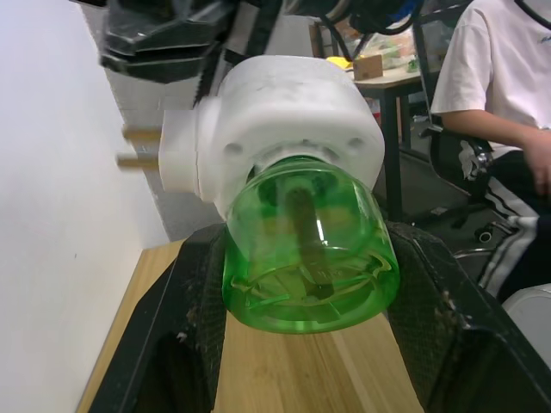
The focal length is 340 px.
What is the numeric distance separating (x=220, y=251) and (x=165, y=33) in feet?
0.203

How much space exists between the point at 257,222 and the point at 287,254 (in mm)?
12

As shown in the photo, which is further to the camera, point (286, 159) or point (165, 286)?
point (286, 159)

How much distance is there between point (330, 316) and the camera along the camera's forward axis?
81 millimetres

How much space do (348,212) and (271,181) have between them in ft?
0.063

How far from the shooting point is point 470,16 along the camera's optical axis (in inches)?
33.63

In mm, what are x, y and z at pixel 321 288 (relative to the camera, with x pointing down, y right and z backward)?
(19, 11, -76)

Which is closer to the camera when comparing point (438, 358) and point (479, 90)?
point (438, 358)

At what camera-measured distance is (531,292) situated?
1.029 feet

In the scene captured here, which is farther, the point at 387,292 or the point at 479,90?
the point at 479,90

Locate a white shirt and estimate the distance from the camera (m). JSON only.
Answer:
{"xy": [495, 95], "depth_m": 0.899}

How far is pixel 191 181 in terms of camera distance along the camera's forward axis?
0.108m

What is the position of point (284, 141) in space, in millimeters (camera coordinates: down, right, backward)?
(-17, 3, -92)

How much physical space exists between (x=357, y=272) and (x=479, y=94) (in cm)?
101.2

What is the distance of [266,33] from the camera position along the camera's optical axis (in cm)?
12.0

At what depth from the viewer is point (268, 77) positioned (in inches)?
3.72

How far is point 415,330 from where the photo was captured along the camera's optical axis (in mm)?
71

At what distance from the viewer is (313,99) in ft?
0.295
